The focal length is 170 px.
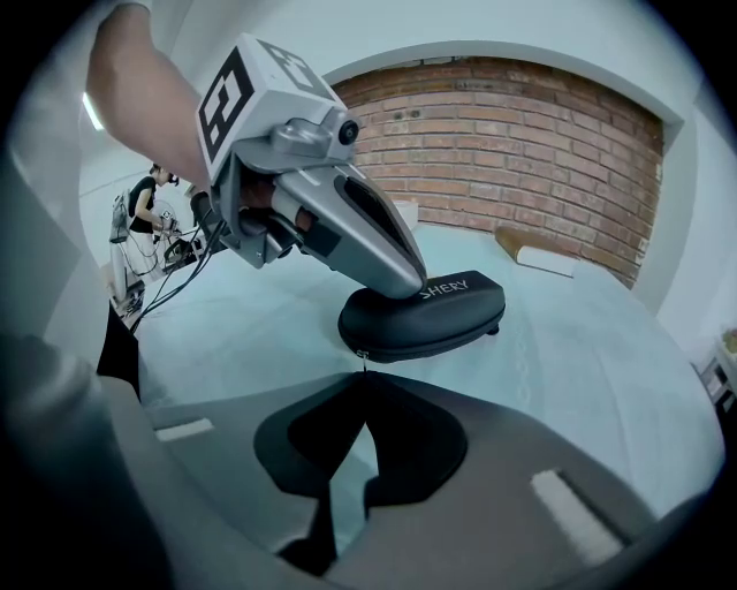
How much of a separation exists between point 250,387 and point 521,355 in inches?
9.98

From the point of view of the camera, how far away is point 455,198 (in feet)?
1.981

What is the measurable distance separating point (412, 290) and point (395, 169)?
2.474ft

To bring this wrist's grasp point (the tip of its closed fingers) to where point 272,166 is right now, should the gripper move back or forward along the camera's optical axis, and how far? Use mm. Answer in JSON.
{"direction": "back", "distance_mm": 40}

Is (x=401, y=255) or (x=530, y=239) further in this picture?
(x=530, y=239)

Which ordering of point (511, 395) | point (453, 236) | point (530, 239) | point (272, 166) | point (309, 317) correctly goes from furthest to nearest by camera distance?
point (453, 236)
point (530, 239)
point (309, 317)
point (511, 395)
point (272, 166)

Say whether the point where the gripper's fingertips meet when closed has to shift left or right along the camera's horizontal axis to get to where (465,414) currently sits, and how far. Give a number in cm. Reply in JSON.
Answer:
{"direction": "right", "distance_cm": 4.6}

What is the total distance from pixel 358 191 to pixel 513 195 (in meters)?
0.700

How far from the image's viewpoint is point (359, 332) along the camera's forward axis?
124 mm

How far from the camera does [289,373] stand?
133 millimetres

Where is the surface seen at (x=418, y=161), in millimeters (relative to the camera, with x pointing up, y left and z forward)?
(513, -194, 599)

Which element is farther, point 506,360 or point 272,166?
point 506,360

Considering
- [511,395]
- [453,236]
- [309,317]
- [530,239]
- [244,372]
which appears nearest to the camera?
[511,395]

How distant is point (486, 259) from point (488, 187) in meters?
0.403

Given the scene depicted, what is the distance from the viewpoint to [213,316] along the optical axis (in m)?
0.193

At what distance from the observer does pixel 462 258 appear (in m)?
0.348

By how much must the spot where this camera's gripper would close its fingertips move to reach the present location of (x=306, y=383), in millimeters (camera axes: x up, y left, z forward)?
(-26, 47, 25)

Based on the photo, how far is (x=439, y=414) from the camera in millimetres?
61

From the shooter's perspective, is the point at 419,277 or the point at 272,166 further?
the point at 419,277

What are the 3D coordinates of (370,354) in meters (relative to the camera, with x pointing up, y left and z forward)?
(-0.048, 0.000, 0.123)

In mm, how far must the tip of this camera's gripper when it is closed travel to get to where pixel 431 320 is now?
61

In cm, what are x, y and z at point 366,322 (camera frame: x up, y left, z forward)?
(-2.4, 0.3, 12.3)

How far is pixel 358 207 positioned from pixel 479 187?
689 mm

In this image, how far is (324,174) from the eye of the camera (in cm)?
9.5

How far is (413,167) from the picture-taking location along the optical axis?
62.0 cm

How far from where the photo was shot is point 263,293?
0.795 ft
